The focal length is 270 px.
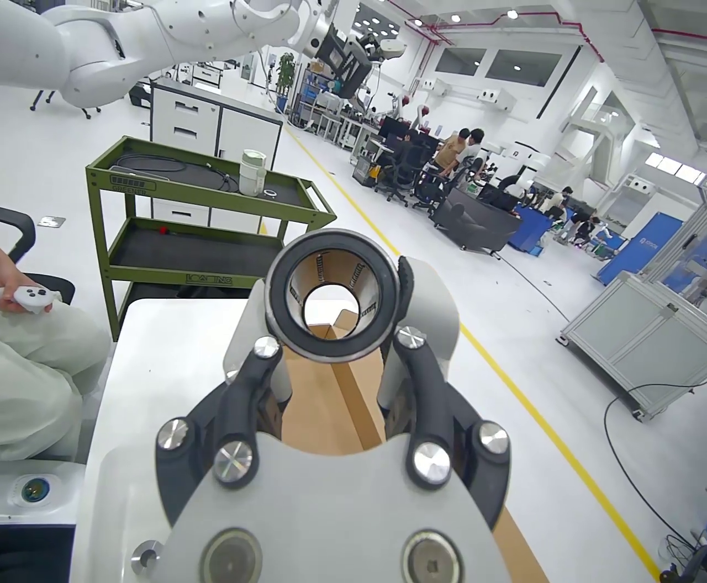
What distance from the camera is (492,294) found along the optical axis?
277.3 centimetres

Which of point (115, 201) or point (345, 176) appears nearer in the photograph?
point (115, 201)

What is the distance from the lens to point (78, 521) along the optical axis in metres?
0.308

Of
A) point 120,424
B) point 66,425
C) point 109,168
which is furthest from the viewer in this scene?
point 109,168

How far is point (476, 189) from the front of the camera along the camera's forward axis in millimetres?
3853

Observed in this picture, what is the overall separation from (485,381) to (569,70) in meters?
6.838

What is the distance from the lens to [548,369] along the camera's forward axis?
2.016m

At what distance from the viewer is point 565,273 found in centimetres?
467.9

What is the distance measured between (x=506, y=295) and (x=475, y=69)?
22.117 ft

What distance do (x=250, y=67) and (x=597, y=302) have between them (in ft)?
22.578

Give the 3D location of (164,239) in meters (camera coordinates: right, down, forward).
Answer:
(-0.745, -0.167, 1.077)

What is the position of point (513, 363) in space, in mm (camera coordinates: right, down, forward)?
(1248, 617, 1911)

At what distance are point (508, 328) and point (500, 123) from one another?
6.043 m

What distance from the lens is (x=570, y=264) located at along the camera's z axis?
528.7 centimetres

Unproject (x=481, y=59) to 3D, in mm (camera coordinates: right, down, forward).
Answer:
(3439, -5554, 6282)

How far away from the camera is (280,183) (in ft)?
3.616

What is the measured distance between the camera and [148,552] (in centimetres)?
28.5

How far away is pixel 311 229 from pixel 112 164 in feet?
2.133

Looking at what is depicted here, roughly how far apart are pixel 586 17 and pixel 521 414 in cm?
563.2

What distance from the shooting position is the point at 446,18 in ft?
19.953

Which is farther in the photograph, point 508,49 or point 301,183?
point 508,49

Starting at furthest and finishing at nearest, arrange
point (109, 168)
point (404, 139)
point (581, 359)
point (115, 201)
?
1. point (404, 139)
2. point (581, 359)
3. point (115, 201)
4. point (109, 168)
